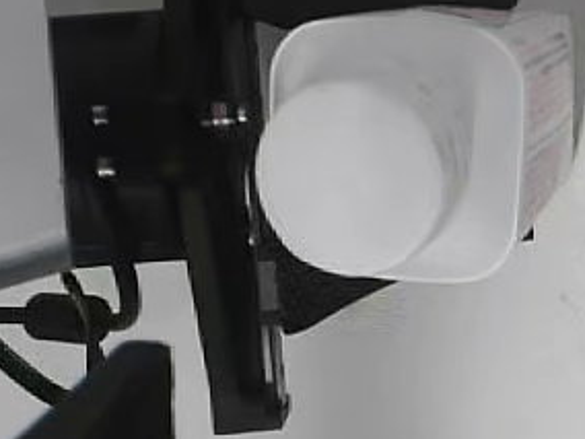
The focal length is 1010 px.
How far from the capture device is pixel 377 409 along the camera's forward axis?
0.346 meters

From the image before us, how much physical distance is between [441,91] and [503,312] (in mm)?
138

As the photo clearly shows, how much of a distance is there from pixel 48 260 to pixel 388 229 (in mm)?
65

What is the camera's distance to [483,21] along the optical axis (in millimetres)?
216

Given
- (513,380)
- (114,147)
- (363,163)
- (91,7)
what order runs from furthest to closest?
(91,7), (513,380), (114,147), (363,163)

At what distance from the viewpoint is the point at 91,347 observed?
0.978ft

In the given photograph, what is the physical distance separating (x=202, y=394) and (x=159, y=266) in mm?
49

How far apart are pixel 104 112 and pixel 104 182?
0.053 ft

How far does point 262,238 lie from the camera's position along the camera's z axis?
27.1 cm

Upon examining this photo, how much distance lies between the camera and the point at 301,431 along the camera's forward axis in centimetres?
36.1

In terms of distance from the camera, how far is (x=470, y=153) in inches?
7.84

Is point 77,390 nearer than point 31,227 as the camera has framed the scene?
Yes

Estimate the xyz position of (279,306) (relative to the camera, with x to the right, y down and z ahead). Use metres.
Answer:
(-0.003, 0.023, 0.267)

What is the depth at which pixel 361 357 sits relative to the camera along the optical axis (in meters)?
0.343

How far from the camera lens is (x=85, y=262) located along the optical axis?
262mm

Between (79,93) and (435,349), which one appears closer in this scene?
(79,93)

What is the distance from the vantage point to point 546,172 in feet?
0.782

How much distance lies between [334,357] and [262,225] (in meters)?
0.091

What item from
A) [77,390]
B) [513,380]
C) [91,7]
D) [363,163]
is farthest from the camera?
[91,7]

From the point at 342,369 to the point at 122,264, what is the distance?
0.376 feet

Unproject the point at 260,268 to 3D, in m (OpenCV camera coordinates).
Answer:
(-0.008, 0.013, 0.270)

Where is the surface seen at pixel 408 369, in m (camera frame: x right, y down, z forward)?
(0.039, 0.050, 0.336)

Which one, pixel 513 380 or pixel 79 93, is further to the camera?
pixel 513 380
